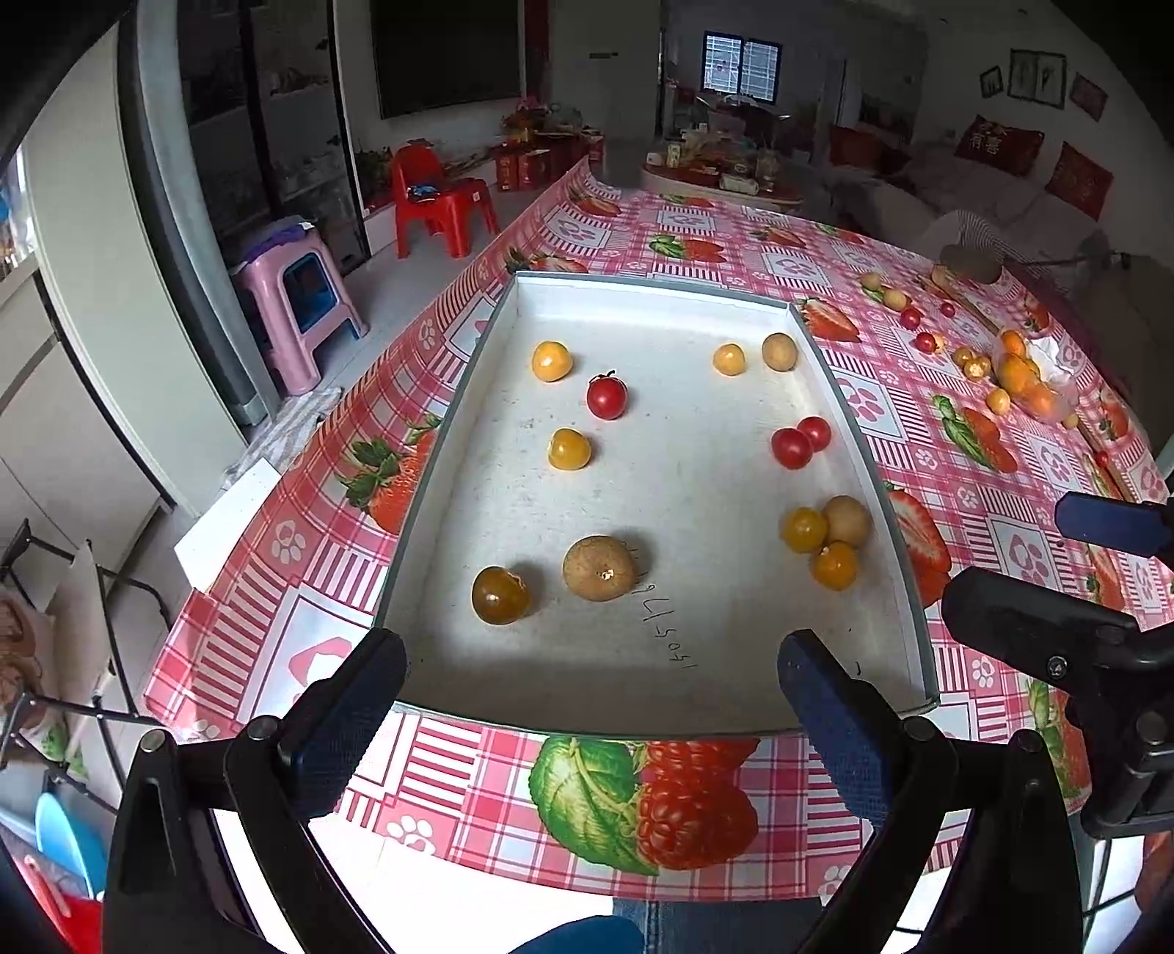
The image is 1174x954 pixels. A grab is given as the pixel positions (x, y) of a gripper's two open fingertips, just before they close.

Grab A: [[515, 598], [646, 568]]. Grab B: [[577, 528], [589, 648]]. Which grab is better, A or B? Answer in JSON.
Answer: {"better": "B", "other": "blocked"}

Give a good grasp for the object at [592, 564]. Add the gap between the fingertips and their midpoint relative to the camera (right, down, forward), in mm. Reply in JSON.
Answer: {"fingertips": [[599, 520], [602, 657]], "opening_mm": 63, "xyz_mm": [4, 33, 181]}

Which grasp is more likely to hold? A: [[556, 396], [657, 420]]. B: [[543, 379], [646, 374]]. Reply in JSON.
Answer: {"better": "A", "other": "misses"}

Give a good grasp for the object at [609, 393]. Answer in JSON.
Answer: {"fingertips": [[568, 407], [643, 412]]}

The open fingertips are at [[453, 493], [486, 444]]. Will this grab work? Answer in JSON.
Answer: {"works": false, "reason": "misses"}

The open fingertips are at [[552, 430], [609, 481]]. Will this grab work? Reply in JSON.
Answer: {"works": true}

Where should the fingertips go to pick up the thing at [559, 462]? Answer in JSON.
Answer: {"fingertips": [[528, 462], [611, 462]]}

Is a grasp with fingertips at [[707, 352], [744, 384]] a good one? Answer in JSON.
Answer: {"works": true}

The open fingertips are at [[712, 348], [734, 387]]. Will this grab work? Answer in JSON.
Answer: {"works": true}

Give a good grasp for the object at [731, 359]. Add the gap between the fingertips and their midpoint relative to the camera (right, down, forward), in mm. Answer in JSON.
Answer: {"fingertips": [[695, 363], [756, 368]], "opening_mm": 44, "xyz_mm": [89, -90, 281]}

